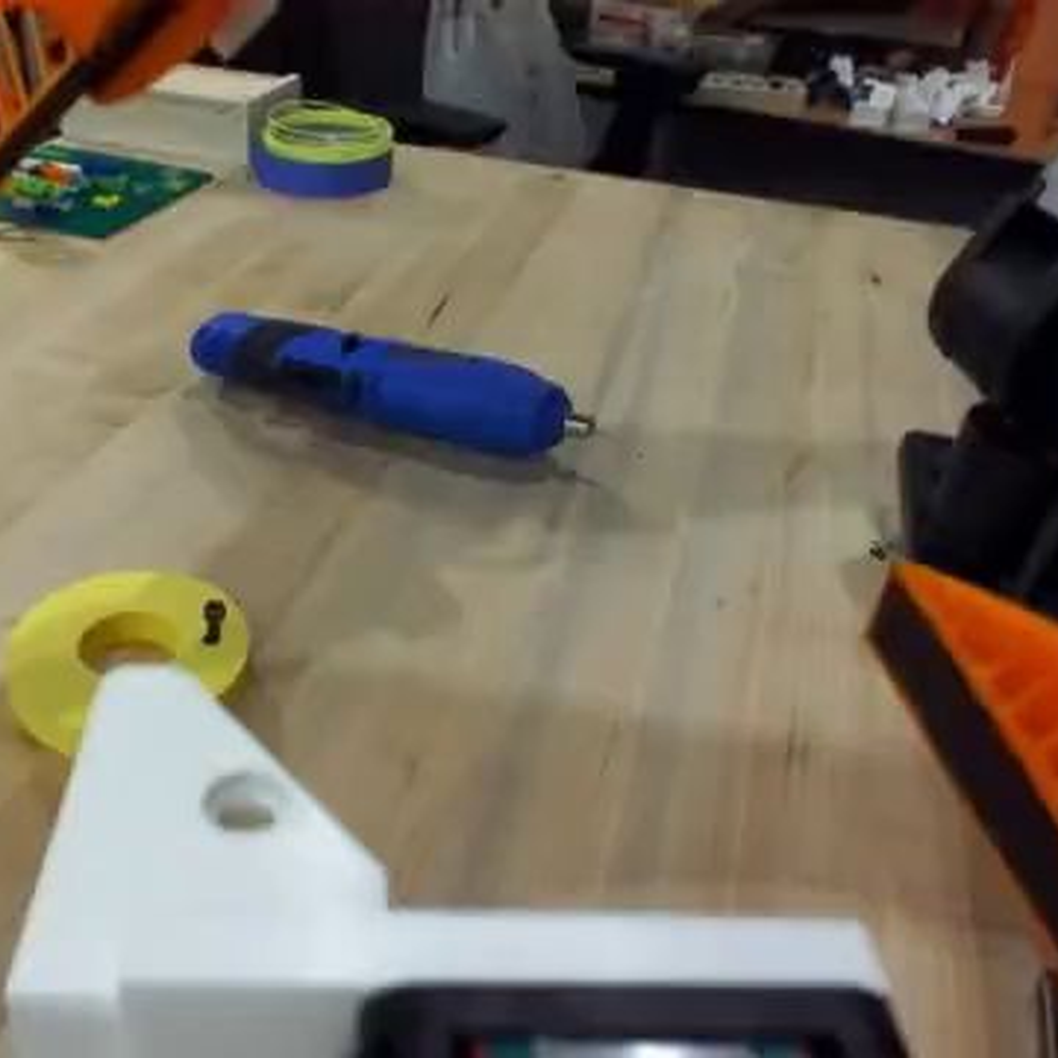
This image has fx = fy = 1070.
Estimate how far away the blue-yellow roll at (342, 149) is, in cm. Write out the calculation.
Real size ≈ 12.0 cm
Edges: (248, 149), (395, 149)
Apparent size = 395 − 248 = 147 px
Depth = focal length × real size / apparent size = 1070 × 12.0 / 147 = 87.3 cm
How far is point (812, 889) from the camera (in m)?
0.339
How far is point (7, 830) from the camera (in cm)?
34.4
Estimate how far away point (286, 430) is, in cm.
55.7
